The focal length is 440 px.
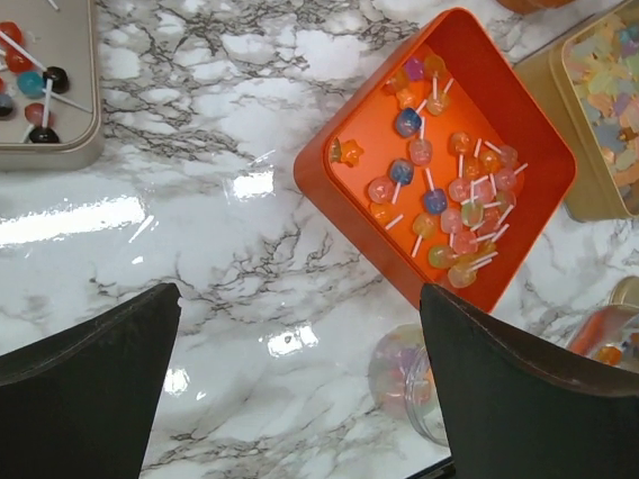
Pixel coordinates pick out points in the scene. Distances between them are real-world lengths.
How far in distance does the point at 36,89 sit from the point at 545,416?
0.305 meters

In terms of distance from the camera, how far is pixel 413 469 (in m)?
0.374

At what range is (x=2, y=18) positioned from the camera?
0.262 m

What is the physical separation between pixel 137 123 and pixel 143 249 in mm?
85

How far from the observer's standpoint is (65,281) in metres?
0.274

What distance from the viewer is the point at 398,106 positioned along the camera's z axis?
37.7cm

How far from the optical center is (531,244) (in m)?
0.357

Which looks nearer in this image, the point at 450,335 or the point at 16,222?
the point at 450,335

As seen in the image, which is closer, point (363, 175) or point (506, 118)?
point (363, 175)

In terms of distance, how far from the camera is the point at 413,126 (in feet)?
1.232

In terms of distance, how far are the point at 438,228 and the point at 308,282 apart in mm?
131

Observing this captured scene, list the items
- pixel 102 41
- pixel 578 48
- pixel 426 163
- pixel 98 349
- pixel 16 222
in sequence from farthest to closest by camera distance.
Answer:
pixel 578 48, pixel 426 163, pixel 102 41, pixel 16 222, pixel 98 349

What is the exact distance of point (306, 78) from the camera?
345 millimetres

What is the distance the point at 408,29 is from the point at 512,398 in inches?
14.78

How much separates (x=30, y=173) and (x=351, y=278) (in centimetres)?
23.4

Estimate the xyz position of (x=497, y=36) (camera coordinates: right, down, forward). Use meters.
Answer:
(0.174, -0.199, 0.429)

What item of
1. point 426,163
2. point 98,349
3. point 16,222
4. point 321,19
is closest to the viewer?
point 98,349

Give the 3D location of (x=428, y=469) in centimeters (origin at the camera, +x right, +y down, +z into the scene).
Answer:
(9.4, 20.0, 38.0)

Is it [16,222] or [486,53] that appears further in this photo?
[486,53]

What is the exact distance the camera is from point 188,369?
11.93 inches

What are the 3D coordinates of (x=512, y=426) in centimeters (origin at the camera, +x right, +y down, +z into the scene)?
(3.5, 3.4, 8.0)

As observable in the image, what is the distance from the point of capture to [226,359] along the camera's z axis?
0.314 metres
